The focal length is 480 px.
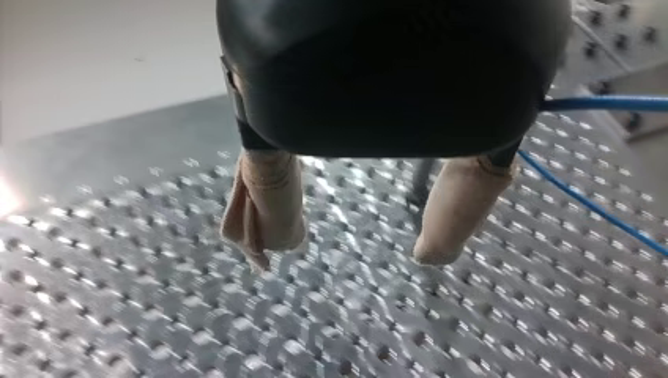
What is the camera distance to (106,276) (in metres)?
0.24

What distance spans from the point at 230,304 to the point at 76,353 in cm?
7.2

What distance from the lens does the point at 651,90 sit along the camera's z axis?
0.34m

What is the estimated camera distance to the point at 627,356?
23.9 centimetres

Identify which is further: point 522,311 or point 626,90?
point 626,90

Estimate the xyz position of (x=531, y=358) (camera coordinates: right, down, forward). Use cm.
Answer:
(9.4, 7.6, 23.6)

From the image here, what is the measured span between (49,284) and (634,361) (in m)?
0.29

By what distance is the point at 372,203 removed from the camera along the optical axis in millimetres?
278

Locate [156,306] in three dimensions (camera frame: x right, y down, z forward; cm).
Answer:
(-9.0, 5.1, 23.7)

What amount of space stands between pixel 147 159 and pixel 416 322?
0.18 metres

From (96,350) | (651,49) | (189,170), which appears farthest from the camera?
(651,49)

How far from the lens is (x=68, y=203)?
0.862ft

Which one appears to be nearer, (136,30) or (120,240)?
(120,240)

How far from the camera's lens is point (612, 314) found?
25.1 cm

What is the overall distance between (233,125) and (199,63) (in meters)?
0.07

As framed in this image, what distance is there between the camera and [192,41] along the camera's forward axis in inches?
13.53

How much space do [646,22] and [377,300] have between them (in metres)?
0.34

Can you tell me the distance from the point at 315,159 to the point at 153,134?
3.94 inches

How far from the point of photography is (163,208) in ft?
0.87

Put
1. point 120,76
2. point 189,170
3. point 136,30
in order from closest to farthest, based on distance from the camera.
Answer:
point 189,170
point 120,76
point 136,30

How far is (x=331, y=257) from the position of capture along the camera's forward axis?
25.7 cm

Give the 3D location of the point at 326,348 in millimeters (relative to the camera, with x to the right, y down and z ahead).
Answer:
(-6, 70, 231)

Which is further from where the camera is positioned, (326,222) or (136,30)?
(136,30)
